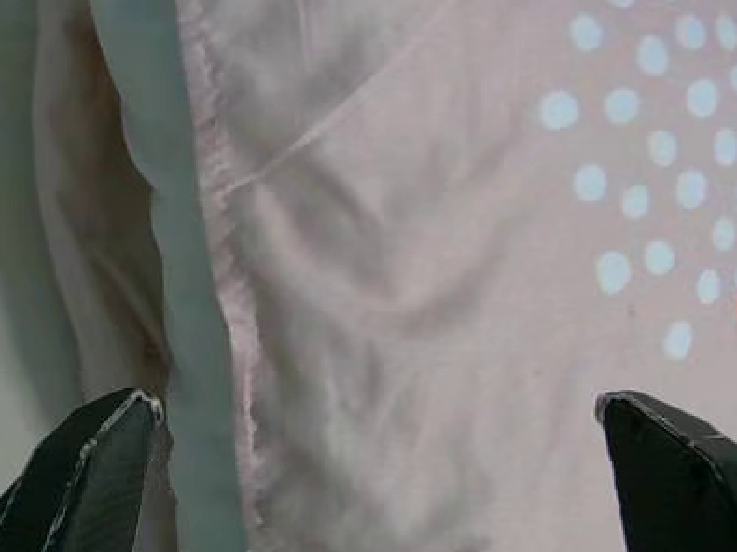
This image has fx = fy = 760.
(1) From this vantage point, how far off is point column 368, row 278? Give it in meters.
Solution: The depth is 0.167 meters.
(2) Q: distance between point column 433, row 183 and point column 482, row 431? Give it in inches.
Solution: Close to 2.3 inches.
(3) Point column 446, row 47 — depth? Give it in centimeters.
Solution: The depth is 17.3 centimeters.
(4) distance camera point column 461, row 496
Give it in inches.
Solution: Approximately 7.0 inches.
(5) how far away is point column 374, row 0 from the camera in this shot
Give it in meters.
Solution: Roughly 0.166 meters.
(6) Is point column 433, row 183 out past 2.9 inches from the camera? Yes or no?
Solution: yes
